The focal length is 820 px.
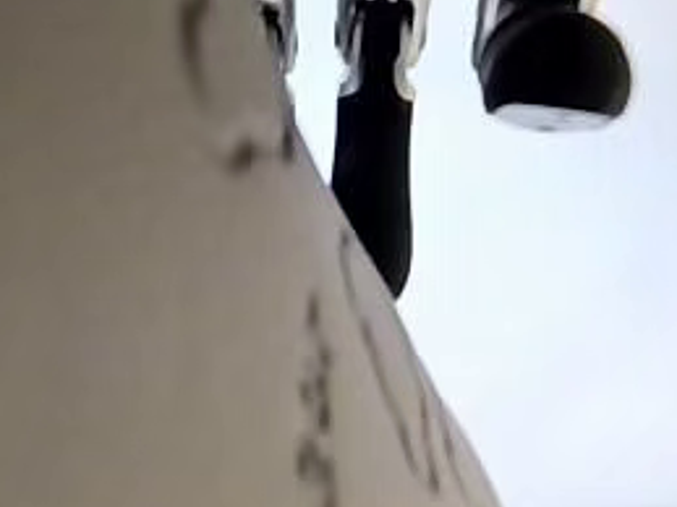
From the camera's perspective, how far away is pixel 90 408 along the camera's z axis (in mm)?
49

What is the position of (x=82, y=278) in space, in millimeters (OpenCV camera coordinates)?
(-16, 2, 51)

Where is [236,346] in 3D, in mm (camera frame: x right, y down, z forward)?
(-8, 7, 62)

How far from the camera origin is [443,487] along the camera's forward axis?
0.312 ft

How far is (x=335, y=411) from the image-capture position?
0.073 metres

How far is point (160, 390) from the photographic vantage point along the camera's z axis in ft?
0.179

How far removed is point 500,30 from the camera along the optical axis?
12.3 cm

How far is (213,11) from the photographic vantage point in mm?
65

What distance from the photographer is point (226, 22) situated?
0.067 m

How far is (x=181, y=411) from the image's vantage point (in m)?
0.056

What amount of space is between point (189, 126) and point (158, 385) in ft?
0.064

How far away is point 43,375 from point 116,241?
10 millimetres

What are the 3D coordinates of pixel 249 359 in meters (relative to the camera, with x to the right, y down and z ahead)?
(-0.007, 0.008, 0.063)

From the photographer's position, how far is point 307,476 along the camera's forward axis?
0.066 meters
